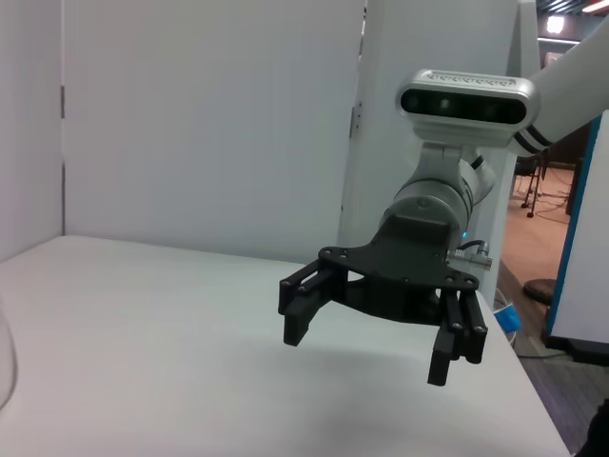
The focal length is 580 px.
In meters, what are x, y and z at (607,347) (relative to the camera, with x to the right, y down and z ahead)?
(1.016, 0.378, 1.924)

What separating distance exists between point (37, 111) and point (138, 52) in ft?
0.48

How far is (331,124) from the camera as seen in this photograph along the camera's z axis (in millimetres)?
780

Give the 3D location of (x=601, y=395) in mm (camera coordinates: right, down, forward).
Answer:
(873, 471, 1684)

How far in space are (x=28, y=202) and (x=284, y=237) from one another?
335 millimetres

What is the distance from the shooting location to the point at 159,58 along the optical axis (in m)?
0.77

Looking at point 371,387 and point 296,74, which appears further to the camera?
point 296,74

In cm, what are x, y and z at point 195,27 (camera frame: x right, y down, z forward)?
(-13.3, -26.5, 75.4)

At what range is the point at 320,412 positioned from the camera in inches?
17.61

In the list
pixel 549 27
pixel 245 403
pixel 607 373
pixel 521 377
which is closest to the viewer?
pixel 245 403

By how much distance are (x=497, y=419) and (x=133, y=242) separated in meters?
0.56

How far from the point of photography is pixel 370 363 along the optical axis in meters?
0.54

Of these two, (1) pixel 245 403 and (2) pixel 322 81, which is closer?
(1) pixel 245 403

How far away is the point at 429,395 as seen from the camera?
48.8 cm

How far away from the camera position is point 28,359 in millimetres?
488

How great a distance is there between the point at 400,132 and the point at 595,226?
51.71 inches

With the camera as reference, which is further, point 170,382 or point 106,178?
point 106,178

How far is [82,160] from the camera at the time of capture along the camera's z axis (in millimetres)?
808

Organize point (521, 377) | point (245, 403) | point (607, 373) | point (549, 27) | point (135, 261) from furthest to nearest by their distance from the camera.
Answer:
1. point (549, 27)
2. point (607, 373)
3. point (135, 261)
4. point (521, 377)
5. point (245, 403)

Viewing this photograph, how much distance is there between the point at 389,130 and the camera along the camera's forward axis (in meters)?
0.78

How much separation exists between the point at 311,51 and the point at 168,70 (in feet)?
0.62

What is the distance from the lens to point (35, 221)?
76.6cm

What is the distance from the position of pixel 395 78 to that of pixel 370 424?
483mm
